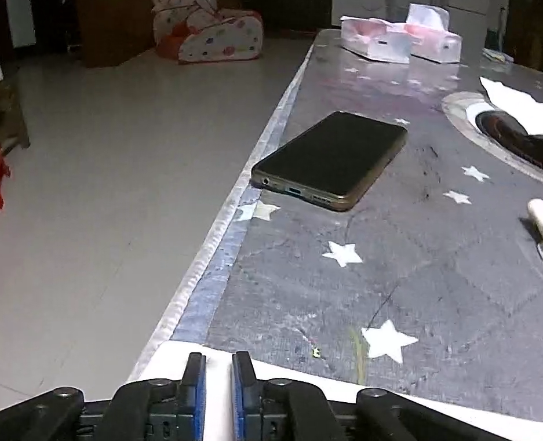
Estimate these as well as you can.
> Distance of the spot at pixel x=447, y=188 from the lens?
Roughly 0.319 metres from the viewpoint.
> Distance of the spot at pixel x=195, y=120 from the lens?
Roughly 2.226 metres from the viewpoint.
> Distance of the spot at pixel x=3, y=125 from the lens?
Roughly 1.789 metres from the viewpoint.
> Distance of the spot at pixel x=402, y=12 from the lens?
Roughly 4.233 metres from the viewpoint.
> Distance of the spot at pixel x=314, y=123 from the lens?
Roughly 0.412 metres from the viewpoint.
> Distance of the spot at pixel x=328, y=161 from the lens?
Roughly 0.320 metres from the viewpoint.
